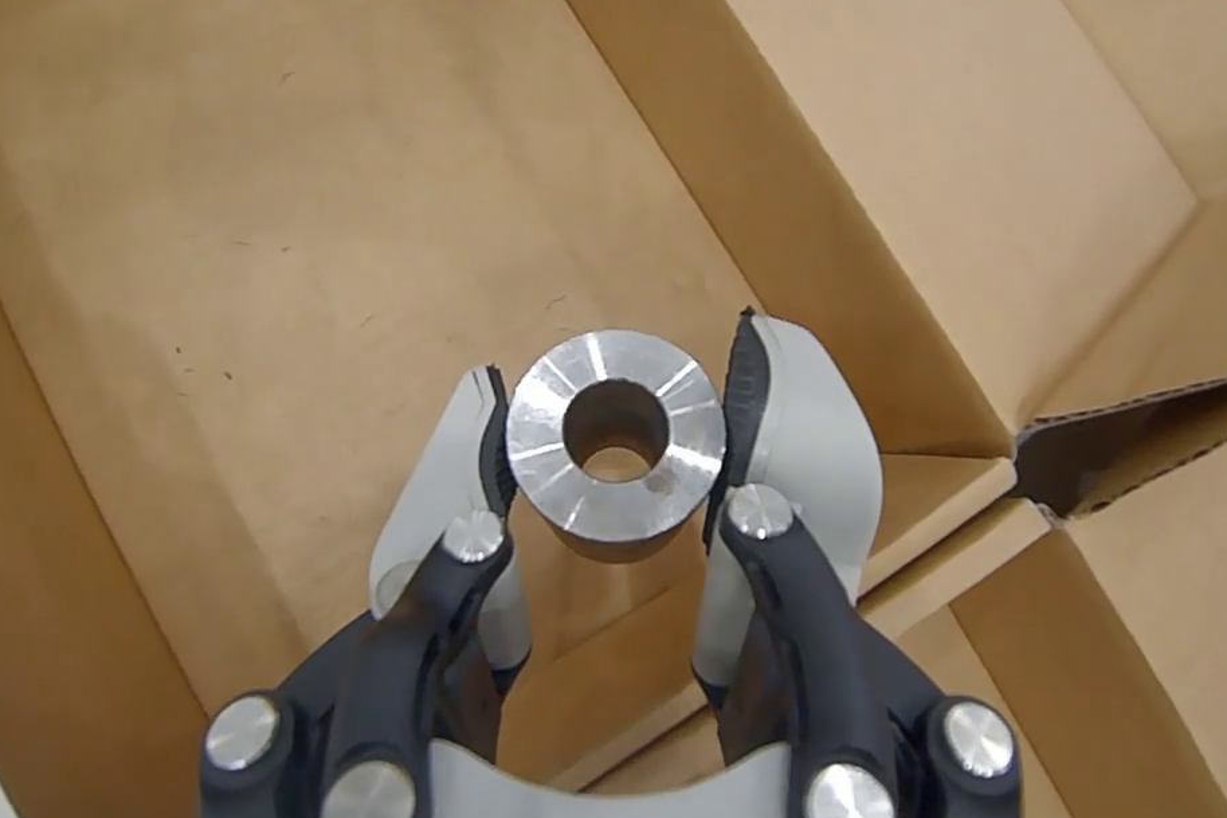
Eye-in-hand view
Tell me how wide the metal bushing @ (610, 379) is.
37 millimeters.
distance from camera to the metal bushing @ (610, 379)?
113 millimeters.
